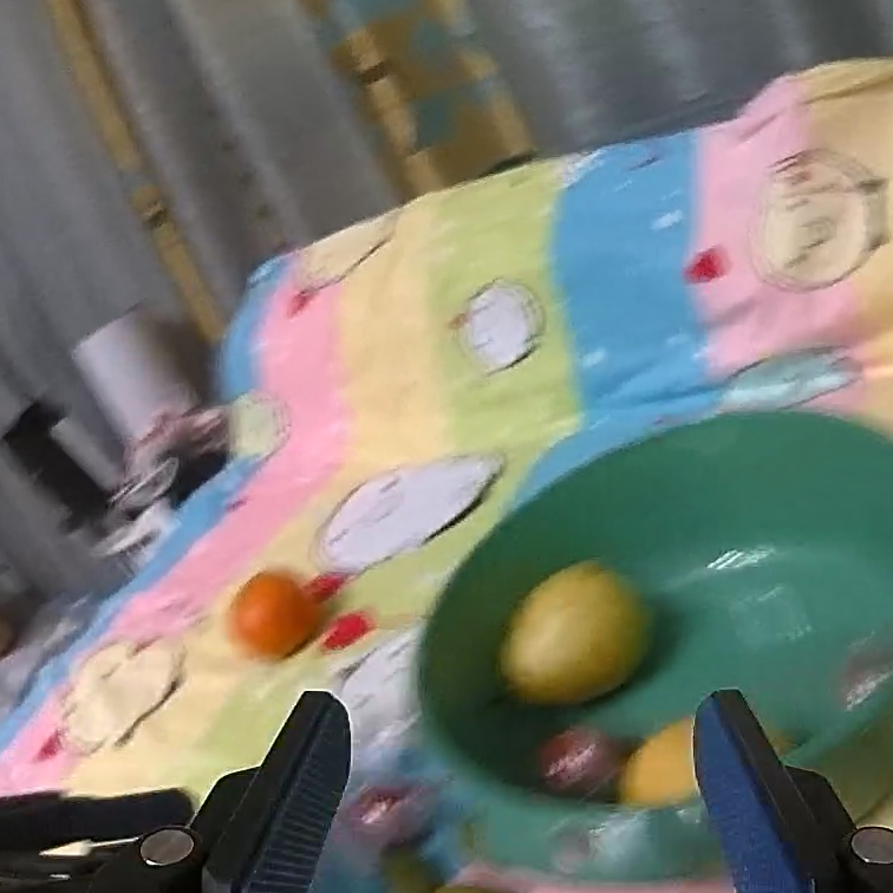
Input: Is the breadth of the yellow-green fruit at (579, 627) smaller than 0.04 m?
[A] No
[B] Yes
Output: [A] No
Input: please estimate depth for the yellow-green fruit at (579, 627)
[A] 0.457 m
[B] 0.301 m
[C] 0.199 m
Output: [B] 0.301 m
Input: From this vantage point, how far off is the green basin at (789, 547)?
[A] 0.465 m
[B] 0.322 m
Output: [B] 0.322 m
